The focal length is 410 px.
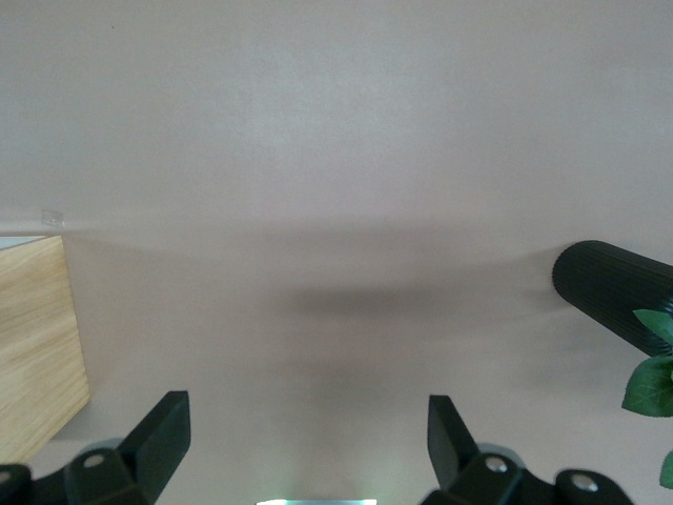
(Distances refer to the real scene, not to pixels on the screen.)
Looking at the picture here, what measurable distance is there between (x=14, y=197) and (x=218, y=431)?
0.440m

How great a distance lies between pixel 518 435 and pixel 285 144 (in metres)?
0.558

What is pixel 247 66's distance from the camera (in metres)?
0.506

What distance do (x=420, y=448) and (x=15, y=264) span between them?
1.998 ft

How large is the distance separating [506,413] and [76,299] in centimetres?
65.9

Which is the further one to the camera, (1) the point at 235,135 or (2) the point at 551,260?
(2) the point at 551,260

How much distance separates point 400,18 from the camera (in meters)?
0.494

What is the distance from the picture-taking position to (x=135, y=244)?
558 mm

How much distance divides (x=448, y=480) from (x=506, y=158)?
1.617 ft

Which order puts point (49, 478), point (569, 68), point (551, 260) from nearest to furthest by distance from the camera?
point (49, 478) → point (569, 68) → point (551, 260)

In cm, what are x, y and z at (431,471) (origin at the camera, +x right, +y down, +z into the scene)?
(14.7, 34.7, 64.3)

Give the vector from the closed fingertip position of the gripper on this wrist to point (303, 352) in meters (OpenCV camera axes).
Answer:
(-0.042, 0.085, 0.432)

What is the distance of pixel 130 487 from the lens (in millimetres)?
88

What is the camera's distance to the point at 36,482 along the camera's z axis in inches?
3.99

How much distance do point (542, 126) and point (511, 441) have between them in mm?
470

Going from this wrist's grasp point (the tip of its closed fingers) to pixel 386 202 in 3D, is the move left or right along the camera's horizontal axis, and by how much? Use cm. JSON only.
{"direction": "right", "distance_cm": 7.4}

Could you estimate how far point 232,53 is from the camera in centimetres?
50.2

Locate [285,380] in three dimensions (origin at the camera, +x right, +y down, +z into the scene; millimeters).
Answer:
(-80, 188, 606)

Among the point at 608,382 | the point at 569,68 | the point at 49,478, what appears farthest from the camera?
the point at 608,382

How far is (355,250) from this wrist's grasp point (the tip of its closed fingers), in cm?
40.4

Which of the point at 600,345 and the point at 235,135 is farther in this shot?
the point at 600,345

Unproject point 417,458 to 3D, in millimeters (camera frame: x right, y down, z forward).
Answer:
(124, 322, 639)

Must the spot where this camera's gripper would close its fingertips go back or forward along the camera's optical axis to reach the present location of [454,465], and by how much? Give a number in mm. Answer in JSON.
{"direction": "back", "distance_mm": 46}

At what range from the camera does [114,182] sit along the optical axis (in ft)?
1.767

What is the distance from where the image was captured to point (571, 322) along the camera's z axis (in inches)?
23.08

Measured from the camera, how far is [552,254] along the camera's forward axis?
1.846 ft
